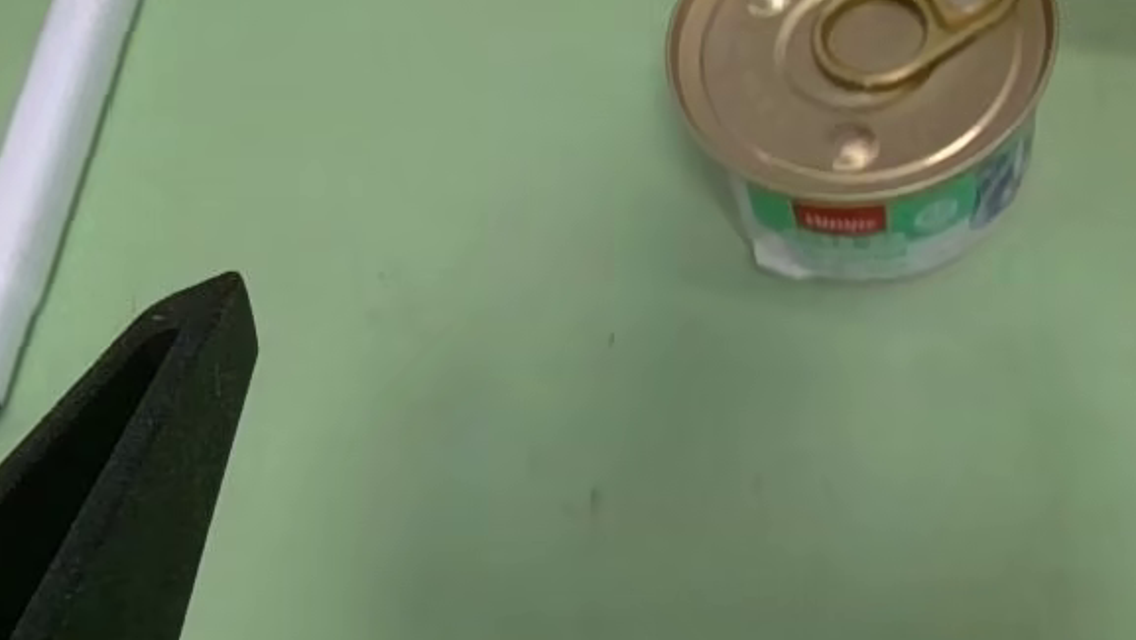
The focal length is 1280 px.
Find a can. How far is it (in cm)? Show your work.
Pixel: (863, 14)
Endpoints: (672, 81), (1044, 81)
Size in pixels = 1044 − 672 = 372 px
True size ≈ 6.4 cm
Depth = focal length × true size ÷ size in pixels = 1280 × 6.4 ÷ 372 = 22.0 cm
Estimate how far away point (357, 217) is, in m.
0.276
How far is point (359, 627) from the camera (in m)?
0.237
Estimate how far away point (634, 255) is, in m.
0.257
